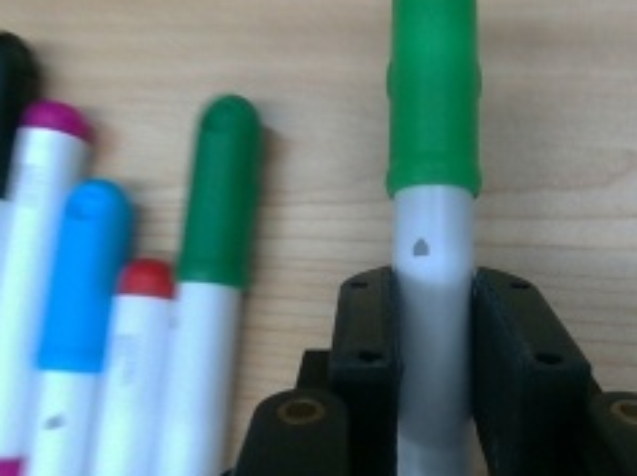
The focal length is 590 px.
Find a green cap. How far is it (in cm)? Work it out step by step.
Location: (431, 91)
Opposite edges: (387, 81), (480, 81)
Size in the image = 480 − 387 = 93 px
True size ≈ 1.7 cm
Distance from the camera = focal length × true size / size in the image = 590 × 1.7 / 93 = 10.8 cm
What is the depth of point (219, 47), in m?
0.160
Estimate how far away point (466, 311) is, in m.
0.099
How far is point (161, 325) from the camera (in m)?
0.135
